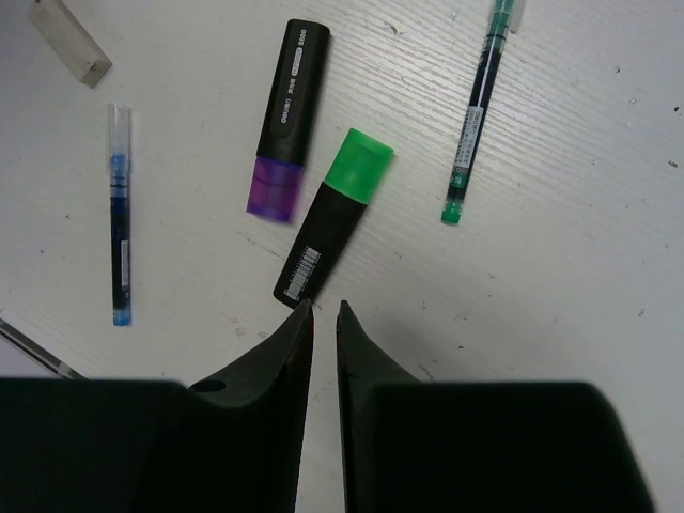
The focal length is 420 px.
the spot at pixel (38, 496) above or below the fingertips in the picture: below
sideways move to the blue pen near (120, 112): 13.1 centimeters left
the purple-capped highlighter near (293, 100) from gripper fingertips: 12.5 centimeters
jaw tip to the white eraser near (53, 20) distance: 25.1 centimeters
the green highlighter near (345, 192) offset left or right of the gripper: 0.8 centimeters right
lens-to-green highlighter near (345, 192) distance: 22.0 centimeters
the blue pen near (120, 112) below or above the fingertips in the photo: above
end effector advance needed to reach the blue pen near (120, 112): 15.0 centimeters
